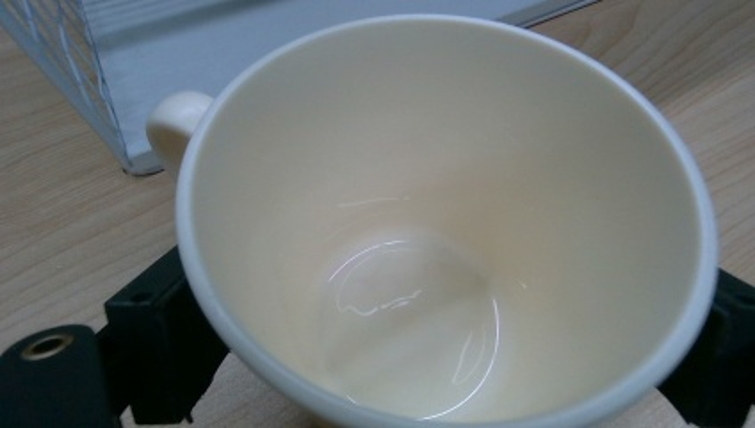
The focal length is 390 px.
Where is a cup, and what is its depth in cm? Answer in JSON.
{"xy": [446, 222], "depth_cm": 12.5}
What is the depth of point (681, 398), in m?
0.068
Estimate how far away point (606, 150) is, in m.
0.082
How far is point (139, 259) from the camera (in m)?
0.153
